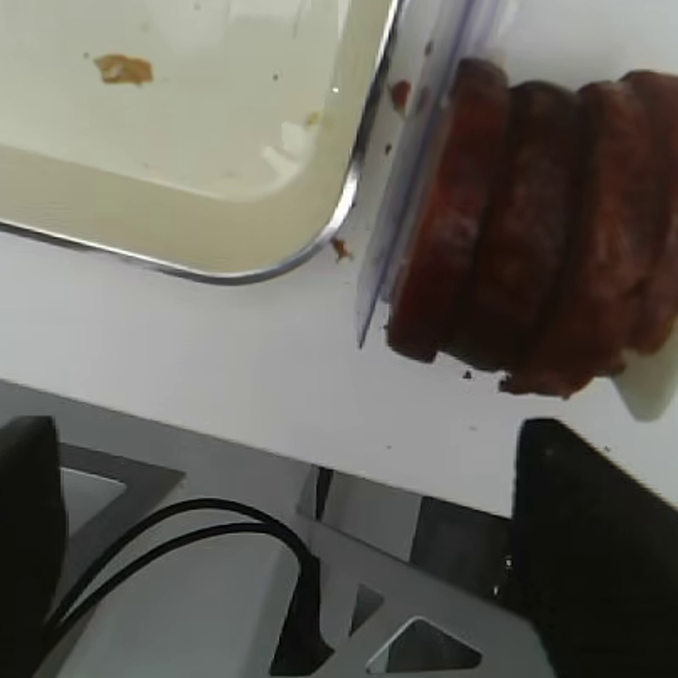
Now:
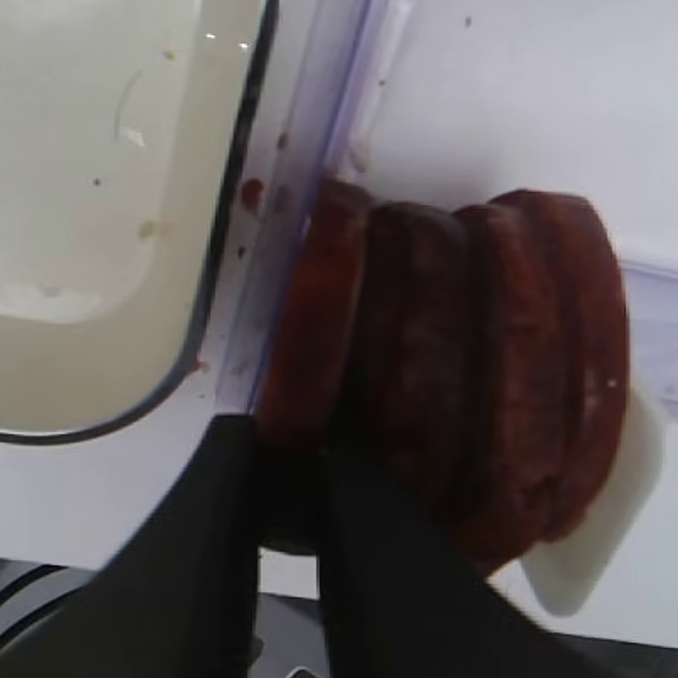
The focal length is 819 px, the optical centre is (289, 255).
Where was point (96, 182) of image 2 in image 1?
[275, 77]
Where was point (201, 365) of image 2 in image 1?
[347, 254]
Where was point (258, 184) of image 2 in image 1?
[406, 85]
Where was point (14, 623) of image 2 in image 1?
[161, 542]
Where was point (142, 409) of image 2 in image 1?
[299, 257]
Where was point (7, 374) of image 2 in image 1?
[193, 231]
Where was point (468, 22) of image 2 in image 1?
out of view
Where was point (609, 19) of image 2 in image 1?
out of view
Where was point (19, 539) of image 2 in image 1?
[185, 401]
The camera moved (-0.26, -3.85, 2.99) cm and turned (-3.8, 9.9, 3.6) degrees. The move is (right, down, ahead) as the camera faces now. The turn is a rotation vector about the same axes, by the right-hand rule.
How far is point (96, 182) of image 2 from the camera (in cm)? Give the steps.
Match in image 1: (275, 77)
Lens distortion: small
Without the rotation = (275, 77) rotated by (3.8, -9.9, -3.6) degrees = (117, 21)
Parallax in y = 21 - 182 = -161 px
Pixels from centre = 21 - 255 = -234 px
Depth = (focal length · move down - pixels from centre · move ahead) / parallax = (819 · (-3.85) - (-234) · 2.99) / (-161) = (-3153.15 - (-699.66)) / (-161) = -2453.49 / (-161) = 15.2 cm
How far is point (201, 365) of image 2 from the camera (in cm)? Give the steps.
Match in image 1: (347, 254)
Lens distortion: small
Without the rotation = (347, 254) rotated by (3.8, -9.9, -3.6) degrees = (203, 200)
Parallax in y = 200 - 365 = -165 px
Pixels from centre = 200 - 255 = -55 px
Depth = (focal length · move down - pixels from centre · move ahead) / parallax = (819 · (-3.85) - (-55) · 2.99) / (-165) = (-3153.15 - (-164.45)) / (-165) = -2988.7 / (-165) = 18.1 cm
